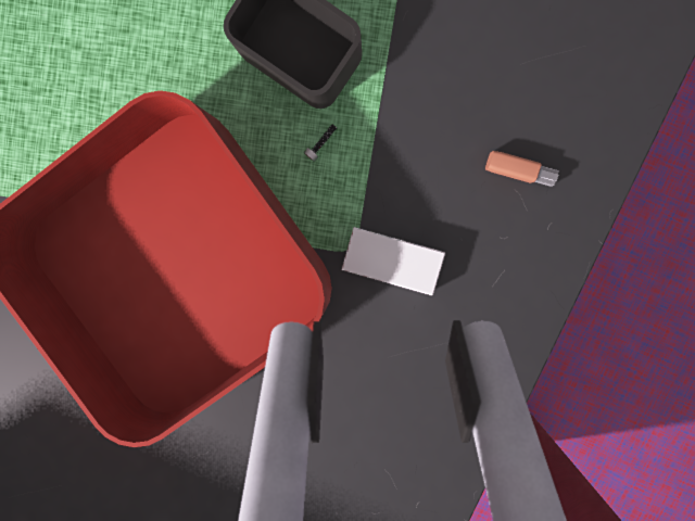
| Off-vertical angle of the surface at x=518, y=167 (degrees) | 88 |
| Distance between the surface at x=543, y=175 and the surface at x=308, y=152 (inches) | 7 |
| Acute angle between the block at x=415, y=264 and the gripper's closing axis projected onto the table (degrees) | 16 |
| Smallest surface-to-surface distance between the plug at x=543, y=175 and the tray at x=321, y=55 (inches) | 5 |
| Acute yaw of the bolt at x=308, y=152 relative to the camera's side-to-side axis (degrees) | 50 |
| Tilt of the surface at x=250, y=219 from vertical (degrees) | 90 |
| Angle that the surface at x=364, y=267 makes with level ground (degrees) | 0 |
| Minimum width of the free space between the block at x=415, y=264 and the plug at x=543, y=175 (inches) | 3 |
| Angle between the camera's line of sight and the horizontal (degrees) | 85 |
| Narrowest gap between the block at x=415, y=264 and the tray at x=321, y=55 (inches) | 4 |
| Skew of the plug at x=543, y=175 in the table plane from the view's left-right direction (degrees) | 16 |
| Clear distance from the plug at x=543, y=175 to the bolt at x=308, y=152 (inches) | 5 |
